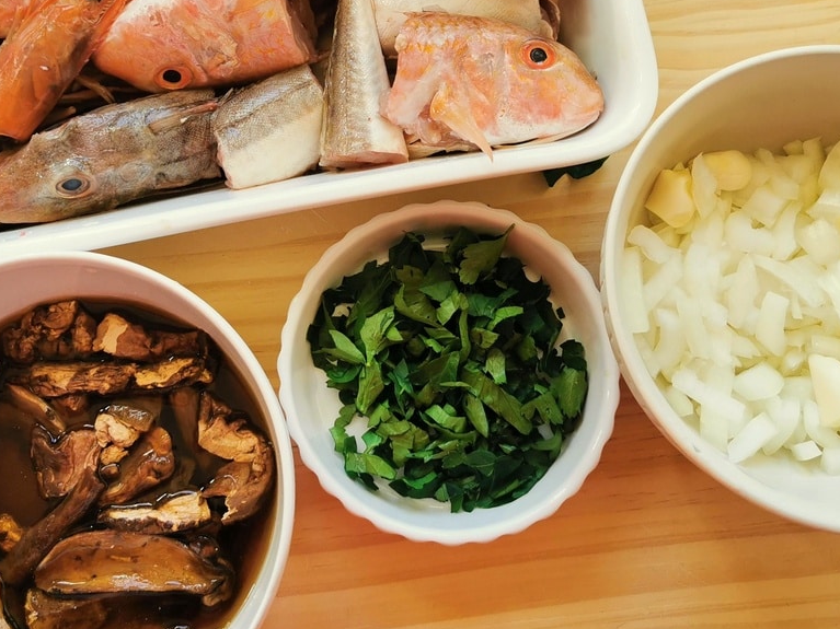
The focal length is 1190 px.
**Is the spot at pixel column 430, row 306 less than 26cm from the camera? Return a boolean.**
False

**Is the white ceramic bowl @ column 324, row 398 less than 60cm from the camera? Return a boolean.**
True

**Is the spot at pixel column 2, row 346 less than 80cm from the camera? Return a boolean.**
True

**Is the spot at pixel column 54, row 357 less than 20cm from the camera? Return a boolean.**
False

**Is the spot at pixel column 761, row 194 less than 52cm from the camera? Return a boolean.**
True

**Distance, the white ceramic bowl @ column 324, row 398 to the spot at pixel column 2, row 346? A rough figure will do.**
Approx. 0.09m.

